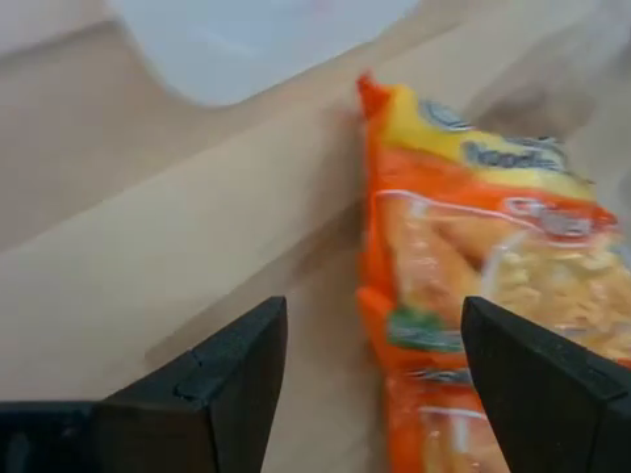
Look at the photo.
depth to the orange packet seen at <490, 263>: 0.136 metres
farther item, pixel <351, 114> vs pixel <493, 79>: pixel <493, 79>
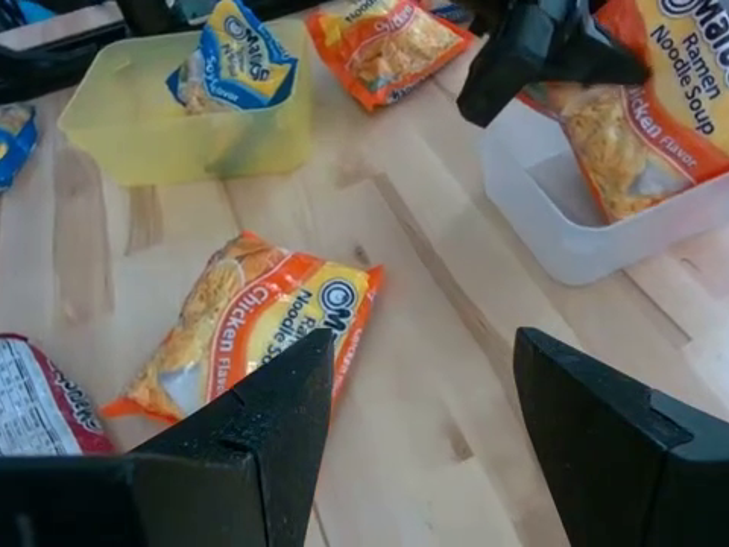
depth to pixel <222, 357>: 0.274 metres
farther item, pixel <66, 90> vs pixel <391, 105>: pixel <66, 90>
